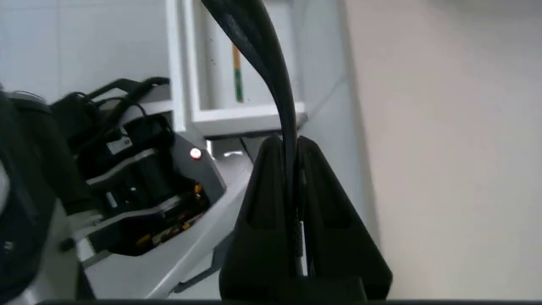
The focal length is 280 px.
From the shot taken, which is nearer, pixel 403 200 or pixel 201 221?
pixel 403 200

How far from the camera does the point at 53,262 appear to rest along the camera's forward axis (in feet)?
0.78

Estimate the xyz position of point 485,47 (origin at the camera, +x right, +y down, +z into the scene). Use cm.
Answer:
(13.3, -6.5, 16.7)

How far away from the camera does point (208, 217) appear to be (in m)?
0.69

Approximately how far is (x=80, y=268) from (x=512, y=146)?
0.37 meters

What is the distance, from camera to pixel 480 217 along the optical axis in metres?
0.16

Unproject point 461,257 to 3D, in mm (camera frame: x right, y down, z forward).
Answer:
(111, 60, 157)

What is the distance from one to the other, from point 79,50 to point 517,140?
47.20 inches

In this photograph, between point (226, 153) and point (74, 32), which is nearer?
point (226, 153)

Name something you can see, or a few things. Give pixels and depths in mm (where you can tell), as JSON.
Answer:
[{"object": "spoon", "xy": [253, 51]}, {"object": "drawer", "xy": [222, 68], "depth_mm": 604}]

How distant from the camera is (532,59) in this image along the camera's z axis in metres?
0.17

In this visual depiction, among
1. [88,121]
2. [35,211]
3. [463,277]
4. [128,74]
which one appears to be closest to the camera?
[463,277]

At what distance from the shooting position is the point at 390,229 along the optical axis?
15.7 cm

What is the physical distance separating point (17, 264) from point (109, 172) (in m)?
0.51

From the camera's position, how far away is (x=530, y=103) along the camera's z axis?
0.17 metres

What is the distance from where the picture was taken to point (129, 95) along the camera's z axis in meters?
0.71

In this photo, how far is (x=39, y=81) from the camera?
3.115 feet

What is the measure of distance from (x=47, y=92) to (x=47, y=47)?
16.7 centimetres
